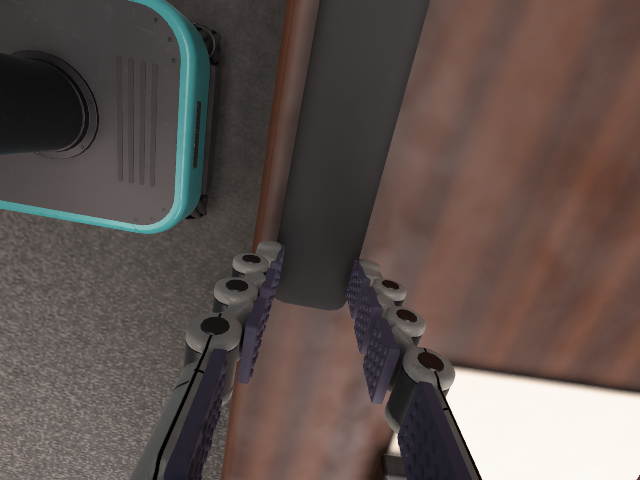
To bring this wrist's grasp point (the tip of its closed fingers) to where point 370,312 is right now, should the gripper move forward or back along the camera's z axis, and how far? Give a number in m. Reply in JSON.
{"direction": "back", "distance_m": 0.026}

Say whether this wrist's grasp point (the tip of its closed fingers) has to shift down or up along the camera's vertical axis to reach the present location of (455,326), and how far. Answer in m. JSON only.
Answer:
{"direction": "down", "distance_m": 0.037}

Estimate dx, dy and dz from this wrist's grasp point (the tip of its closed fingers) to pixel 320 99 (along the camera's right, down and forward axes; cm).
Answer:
(0.2, -8.3, -1.2)

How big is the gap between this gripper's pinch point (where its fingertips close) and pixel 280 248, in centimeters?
2.6

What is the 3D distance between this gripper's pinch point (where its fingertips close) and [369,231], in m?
0.061

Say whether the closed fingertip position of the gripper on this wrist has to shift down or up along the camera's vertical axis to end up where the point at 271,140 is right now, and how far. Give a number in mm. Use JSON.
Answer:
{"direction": "up", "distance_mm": 78}

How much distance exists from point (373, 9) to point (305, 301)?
0.135 m

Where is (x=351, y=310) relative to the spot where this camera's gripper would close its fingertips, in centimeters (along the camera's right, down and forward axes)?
(1.7, 1.1, 0.2)

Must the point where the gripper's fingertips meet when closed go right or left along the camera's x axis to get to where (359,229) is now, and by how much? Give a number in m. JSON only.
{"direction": "right", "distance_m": 0.021}

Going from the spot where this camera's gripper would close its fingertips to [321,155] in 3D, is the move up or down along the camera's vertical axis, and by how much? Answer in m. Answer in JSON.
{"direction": "up", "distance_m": 0.061}

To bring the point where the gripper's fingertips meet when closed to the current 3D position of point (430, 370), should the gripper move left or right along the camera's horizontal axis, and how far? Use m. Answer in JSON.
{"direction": "right", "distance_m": 0.033}

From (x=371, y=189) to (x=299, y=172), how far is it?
0.114 feet

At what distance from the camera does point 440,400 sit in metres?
0.082

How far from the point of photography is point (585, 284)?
0.679ft

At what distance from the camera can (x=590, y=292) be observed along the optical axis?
0.209 meters

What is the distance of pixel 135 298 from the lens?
41.03 inches

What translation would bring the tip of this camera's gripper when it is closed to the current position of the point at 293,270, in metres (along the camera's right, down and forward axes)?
(-0.012, -0.007, 0.015)

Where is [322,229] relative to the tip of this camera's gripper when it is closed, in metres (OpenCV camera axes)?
(0.003, -0.027, 0.007)

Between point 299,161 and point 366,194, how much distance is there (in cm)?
3.5

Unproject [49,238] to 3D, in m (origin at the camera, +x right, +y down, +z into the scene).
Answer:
(-0.825, -0.005, 0.969)
